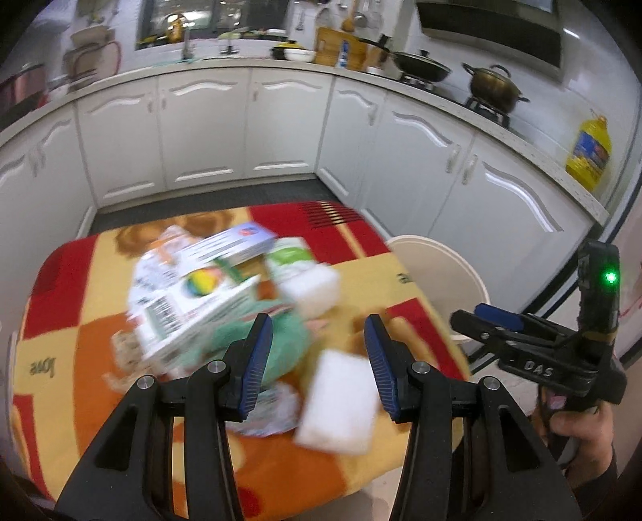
The z-distance from the camera to point 373,349 is 10.1 centimeters.
Seen from the camera, point 160,362 lies at a depth of 14.6 centimeters.
Taking depth into account, point 410,373 and point 160,362 are 16.9 centimeters apart.
From the lens, point 466,192 is about 66.1 centimeters away.
